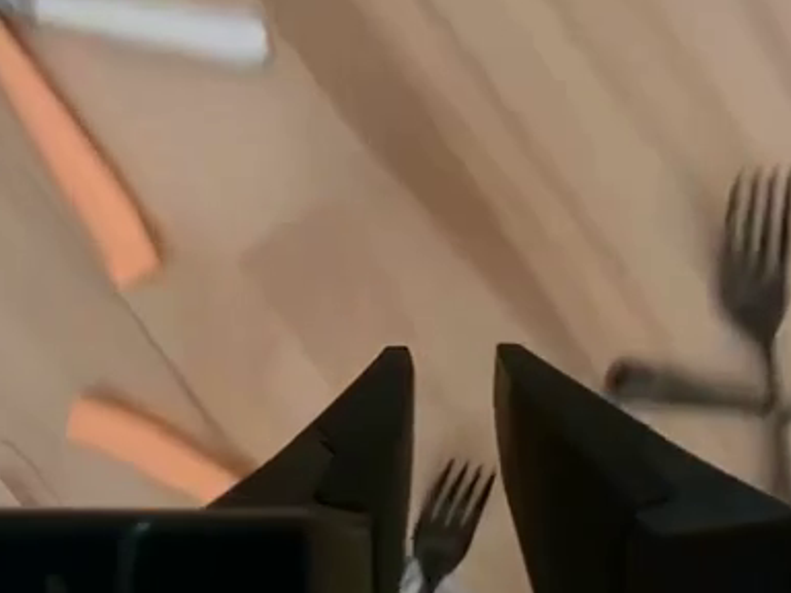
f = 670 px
Input: Is the gripper currently to the right of the white handle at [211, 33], so that it must move left? Reply YES or NO.
Output: YES.
Input: After a 100 millimetres push forward along its pointing axis, is the end effector still shy of the white handle? Reply YES or NO.
Output: YES.
Input: Based on the hand-eye camera, up or down to aim at the fork at [458, 495]?
Output: Down.
Input: Tell me the distance between the camera and the fork at [458, 495]. I need it in millimeters. Don't use digits.
Output: Two hundred seventy-three millimetres.
